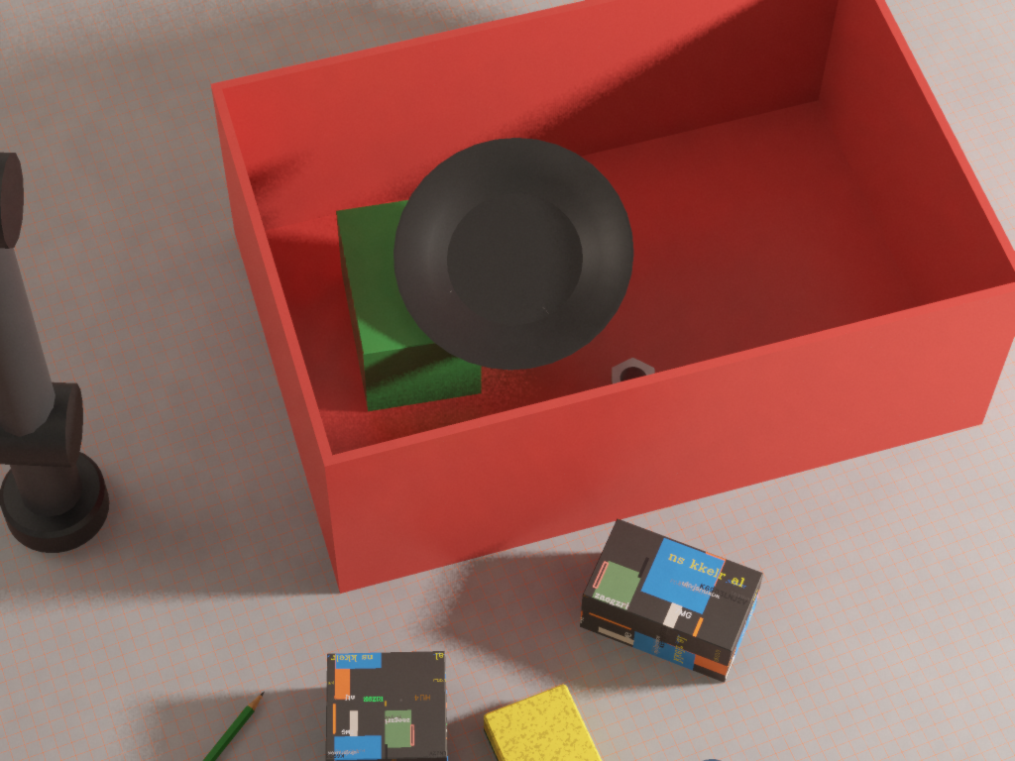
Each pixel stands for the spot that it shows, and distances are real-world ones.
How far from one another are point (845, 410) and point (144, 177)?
721 mm

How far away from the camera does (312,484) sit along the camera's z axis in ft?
6.29

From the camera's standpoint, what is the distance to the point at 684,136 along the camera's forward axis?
2186mm

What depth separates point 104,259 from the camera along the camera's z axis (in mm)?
2105

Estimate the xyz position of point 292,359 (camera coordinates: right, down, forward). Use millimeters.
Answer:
(-172, -17, 1786)

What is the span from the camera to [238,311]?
207.4 cm

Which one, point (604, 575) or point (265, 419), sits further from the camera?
point (265, 419)

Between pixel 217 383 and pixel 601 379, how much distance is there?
1.149 feet

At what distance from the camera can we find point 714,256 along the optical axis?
210.9 cm

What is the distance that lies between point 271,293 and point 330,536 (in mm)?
209

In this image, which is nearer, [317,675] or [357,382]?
[317,675]

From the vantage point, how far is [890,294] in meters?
2.09

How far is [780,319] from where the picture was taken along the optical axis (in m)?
2.07

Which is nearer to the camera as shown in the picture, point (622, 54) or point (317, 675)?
point (317, 675)

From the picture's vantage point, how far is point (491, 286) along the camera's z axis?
195.5 centimetres

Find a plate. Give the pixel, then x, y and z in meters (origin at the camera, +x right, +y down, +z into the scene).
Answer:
(513,254), at (0.006, -0.111, 1.960)

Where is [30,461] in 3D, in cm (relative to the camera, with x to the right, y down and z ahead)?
(-39.0, 6.6, 182.1)

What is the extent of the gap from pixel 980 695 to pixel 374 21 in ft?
3.00
